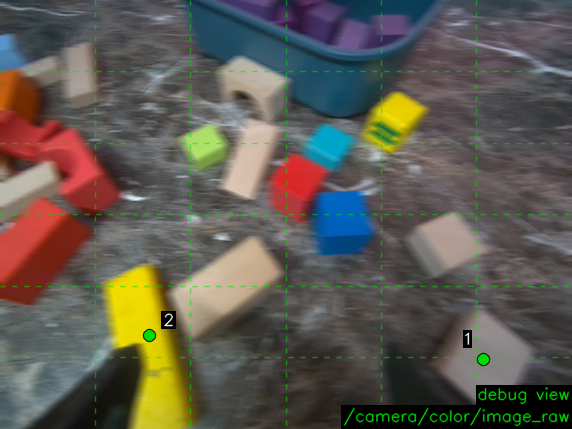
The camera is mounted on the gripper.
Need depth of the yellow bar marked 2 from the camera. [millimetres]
149

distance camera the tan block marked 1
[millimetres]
135

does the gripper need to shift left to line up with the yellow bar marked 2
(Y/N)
Y

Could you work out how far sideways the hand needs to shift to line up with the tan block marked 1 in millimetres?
117 right

